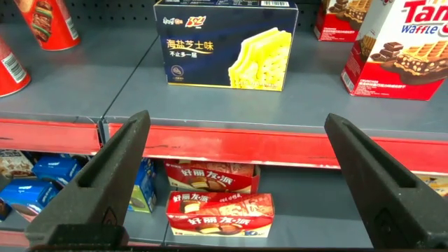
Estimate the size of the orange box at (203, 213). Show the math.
Physical size ~ 23.8 cm
Edges: (166, 213), (273, 215)
Size in the image = sqrt((273 - 166)**2 + (215 - 213)**2) = 107 px
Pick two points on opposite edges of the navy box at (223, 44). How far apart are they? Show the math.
Physical size ~ 15.9 cm
Edges: (161, 44), (290, 45)
Size in the image = sqrt((290 - 161)**2 + (45 - 44)**2) = 129 px
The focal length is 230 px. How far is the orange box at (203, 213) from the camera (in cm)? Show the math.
Depth = focal length * physical size / size in the image = 230 * 23.8 / 107 = 51.2 cm
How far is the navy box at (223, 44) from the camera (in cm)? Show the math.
Depth = focal length * physical size / size in the image = 230 * 15.9 / 129 = 28.3 cm
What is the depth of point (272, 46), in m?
0.279
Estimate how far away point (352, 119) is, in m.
0.281
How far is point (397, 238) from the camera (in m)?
0.073
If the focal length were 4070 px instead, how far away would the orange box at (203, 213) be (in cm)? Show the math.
Depth = focal length * physical size / size in the image = 4070 * 23.8 / 107 = 905.3 cm
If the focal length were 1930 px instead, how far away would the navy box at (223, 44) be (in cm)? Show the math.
Depth = focal length * physical size / size in the image = 1930 * 15.9 / 129 = 237.9 cm
